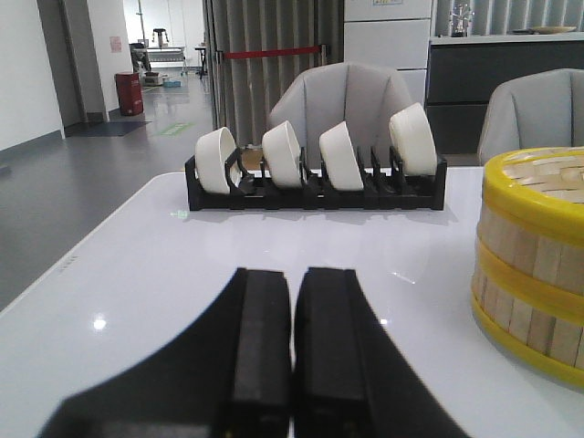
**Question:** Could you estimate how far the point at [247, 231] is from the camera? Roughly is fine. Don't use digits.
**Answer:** twenty-five inches

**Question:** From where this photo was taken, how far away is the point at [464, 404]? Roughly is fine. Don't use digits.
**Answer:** thirteen inches

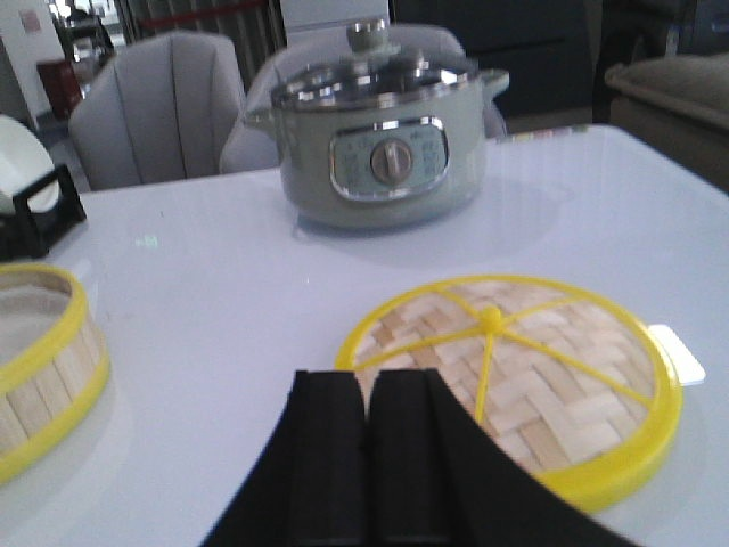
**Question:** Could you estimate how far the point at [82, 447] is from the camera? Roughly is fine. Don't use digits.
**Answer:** fifteen inches

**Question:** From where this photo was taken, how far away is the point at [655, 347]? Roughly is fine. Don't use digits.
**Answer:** fourteen inches

